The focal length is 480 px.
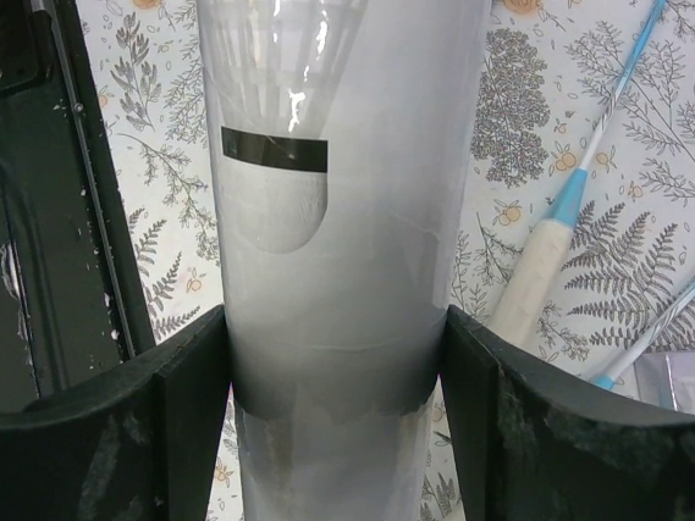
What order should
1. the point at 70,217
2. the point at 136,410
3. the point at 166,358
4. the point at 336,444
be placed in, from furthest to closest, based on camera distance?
the point at 70,217, the point at 336,444, the point at 166,358, the point at 136,410

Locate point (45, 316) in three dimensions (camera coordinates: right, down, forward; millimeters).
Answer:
(-218, 41, 339)

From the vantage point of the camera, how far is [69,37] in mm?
392

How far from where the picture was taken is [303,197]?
95mm

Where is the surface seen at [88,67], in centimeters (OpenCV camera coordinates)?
(-21.3, -15.8, 38.4)

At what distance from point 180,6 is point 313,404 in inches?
15.54

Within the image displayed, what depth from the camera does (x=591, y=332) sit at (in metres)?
0.323

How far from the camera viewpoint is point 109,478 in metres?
0.067

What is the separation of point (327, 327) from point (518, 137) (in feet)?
0.990

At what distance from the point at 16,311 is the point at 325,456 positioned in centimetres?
32.1

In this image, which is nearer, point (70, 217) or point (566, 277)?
point (566, 277)

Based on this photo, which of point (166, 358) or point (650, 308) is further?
point (650, 308)

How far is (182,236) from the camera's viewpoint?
1.145ft

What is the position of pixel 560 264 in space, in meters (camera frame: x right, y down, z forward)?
(0.139, 0.002, 0.314)

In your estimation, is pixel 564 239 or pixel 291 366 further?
pixel 564 239

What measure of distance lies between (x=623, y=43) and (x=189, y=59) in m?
0.341

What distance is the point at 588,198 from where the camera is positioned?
0.343 metres

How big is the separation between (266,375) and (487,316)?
243 mm

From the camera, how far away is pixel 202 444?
11.1cm

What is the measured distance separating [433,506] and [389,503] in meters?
0.198

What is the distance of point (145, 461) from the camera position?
0.261 feet

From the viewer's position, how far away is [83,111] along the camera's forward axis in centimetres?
37.5

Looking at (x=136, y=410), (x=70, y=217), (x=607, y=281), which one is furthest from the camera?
(x=70, y=217)
